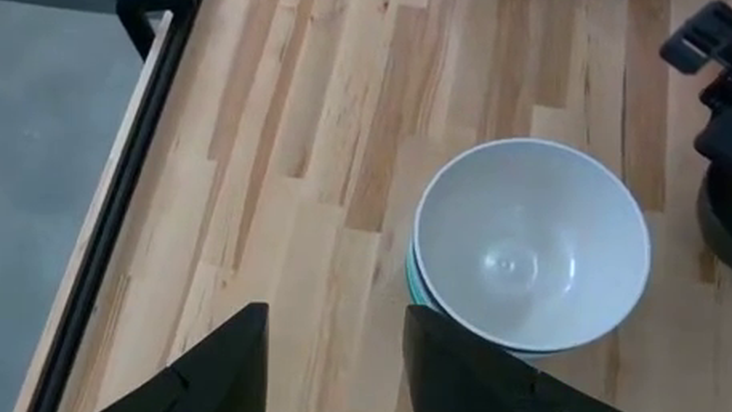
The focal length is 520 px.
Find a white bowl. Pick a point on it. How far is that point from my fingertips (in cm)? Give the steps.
Where the fingertips would meet: at (346, 331), depth ≈ 11.0 cm
White bowl: at (530, 241), depth ≈ 38.4 cm
Forward = object depth − fingertip depth = 38.4 − 11.0 = 27.4 cm
Right of the fingertips ≈ 16.3 cm
Down from the fingertips ≈ -1.8 cm
Straight-line distance = √(forward² + right² + down²) = √(27.4² + 16.3² + (-1.8)²) = 31.9 cm
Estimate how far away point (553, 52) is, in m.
0.575
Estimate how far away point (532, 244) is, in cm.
38.3
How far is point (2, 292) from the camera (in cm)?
151.8
